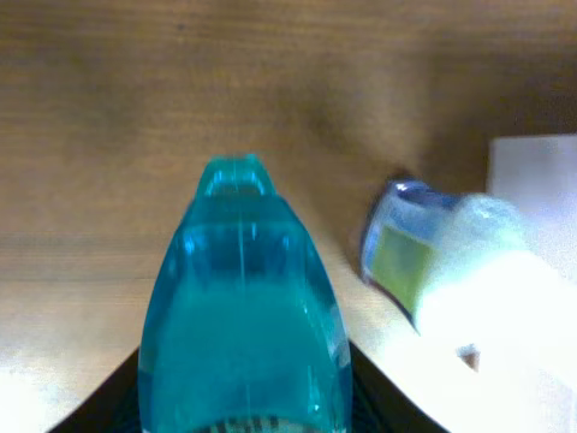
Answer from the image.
I want to know how far the point at (103, 238) is from the point at (28, 404). Measure in mm. A rough figure will do. Answer in JSON.
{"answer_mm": 146}
I want to know how far the point at (9, 208) is from the point at (37, 167). Measure in mm. A rough figure will do. Answer in JSON.
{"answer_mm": 36}
I want to know how far the point at (241, 37) is from the point at (541, 397). Measure in mm. A rough figure will do. Answer in JSON.
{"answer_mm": 305}
What's the depth of the point at (9, 208) in this frame in mm? A rough figure will do. Answer in JSON.
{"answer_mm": 252}
Say the depth of the point at (28, 404). Measure in mm. A rough figure will do. Answer in JSON.
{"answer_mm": 278}
i need the depth for the point at (37, 167)
Measure in mm. A rough figure will do. Answer in JSON.
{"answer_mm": 251}
Range to the point at (241, 37) in mm? A rough figure will do. Answer in JSON.
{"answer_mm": 259}
